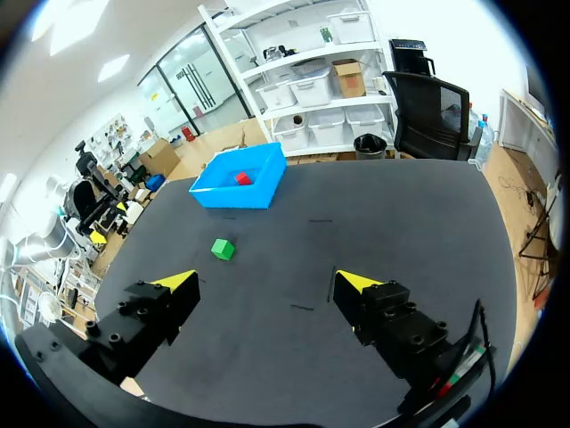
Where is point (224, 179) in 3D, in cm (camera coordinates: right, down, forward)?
(-15.5, -8.9, 57.4)

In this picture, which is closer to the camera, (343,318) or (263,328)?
(343,318)

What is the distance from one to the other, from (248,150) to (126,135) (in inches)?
182.27

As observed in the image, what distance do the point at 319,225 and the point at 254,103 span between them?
1409mm

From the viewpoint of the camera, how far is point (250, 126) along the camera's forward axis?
2866mm

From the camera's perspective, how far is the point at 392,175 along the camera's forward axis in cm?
34.1

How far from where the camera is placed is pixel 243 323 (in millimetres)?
259

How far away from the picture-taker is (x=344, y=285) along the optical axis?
0.314ft

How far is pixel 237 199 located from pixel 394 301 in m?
0.39

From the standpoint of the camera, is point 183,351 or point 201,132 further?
point 201,132

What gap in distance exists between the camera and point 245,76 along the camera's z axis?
3.960ft

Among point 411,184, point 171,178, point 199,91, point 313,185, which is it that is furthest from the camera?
point 199,91

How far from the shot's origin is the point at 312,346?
20.1cm

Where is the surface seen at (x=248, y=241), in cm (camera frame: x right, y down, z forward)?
(-5.1, 6.7, 37.5)

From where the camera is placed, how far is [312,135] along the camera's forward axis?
158.8 centimetres

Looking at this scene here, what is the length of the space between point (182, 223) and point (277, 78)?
1.59m

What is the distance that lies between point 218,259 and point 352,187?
1.029ft

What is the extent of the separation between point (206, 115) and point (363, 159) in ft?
11.63

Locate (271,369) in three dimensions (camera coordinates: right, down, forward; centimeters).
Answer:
(-0.4, 22.7, 19.3)

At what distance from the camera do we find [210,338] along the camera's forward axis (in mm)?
254

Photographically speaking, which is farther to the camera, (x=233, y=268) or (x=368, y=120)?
(x=368, y=120)

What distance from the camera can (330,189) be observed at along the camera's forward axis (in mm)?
384

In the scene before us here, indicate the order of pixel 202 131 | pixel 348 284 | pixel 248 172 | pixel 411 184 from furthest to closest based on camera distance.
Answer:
pixel 202 131 → pixel 248 172 → pixel 411 184 → pixel 348 284
